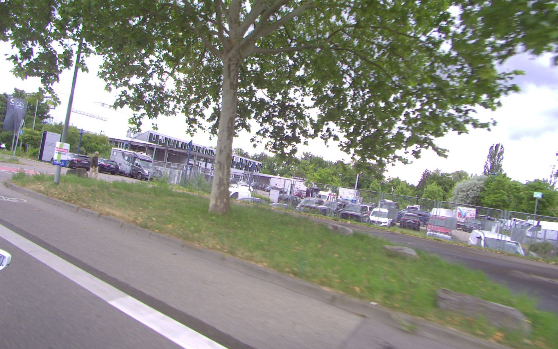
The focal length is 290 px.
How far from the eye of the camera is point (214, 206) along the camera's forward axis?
821 cm

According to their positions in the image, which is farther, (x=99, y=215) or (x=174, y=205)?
(x=174, y=205)

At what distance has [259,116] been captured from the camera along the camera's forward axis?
11.7 metres

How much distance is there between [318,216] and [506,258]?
24.8ft

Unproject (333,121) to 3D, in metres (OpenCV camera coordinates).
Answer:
(1.80, -1.95, 9.63)

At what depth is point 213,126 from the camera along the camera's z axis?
13.4 metres

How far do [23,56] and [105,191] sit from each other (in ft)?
15.3

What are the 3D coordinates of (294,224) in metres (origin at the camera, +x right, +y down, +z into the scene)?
(0.44, 1.26, 8.99)

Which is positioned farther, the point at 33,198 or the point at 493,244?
the point at 493,244

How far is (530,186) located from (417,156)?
2761 centimetres

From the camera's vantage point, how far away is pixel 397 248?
6995 millimetres

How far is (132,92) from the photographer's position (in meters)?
11.9

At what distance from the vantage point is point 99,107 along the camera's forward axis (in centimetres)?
5919

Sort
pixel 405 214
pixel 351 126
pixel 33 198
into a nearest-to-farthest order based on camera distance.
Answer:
pixel 33 198 → pixel 351 126 → pixel 405 214

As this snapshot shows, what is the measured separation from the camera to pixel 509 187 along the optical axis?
36.4m

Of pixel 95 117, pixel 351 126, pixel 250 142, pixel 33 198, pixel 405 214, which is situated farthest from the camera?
pixel 95 117

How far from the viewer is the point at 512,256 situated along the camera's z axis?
34.7 feet

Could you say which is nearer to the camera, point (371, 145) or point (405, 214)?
point (371, 145)

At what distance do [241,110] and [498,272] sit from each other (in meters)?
9.84

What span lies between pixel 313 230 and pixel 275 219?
141 centimetres

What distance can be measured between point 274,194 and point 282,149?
2452cm

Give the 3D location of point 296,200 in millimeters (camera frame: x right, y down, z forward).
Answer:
(934, 1003, 16182)

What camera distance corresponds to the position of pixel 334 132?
11723 mm
